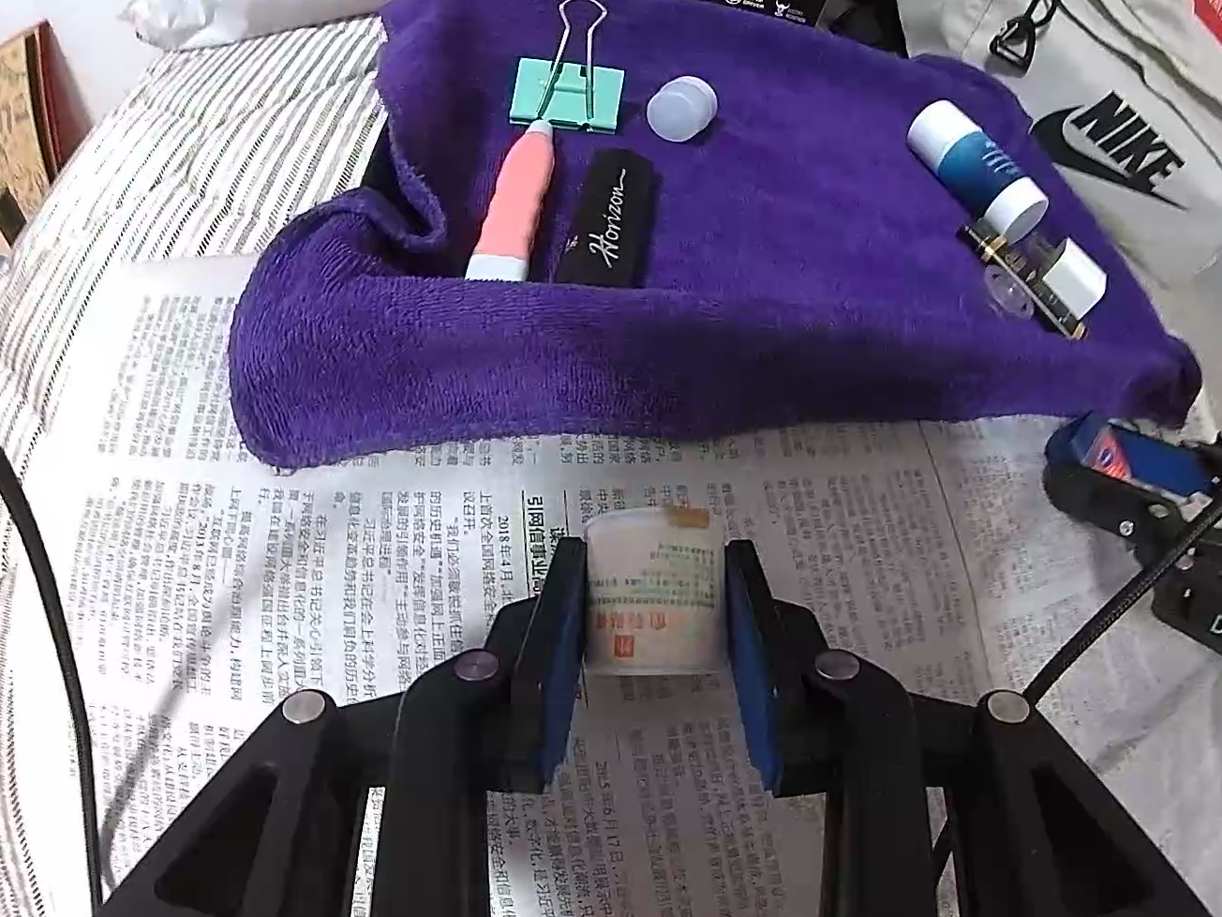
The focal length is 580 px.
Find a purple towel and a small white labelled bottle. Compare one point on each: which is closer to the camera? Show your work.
Purple towel: pixel (756, 321), depth ~ 12.8 cm
Small white labelled bottle: pixel (652, 585), depth ~ 10.0 cm
Compare the depths: 10.0 < 12.8
Closer to the camera: small white labelled bottle
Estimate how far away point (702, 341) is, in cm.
12.7
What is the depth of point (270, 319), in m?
0.104
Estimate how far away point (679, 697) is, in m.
0.115
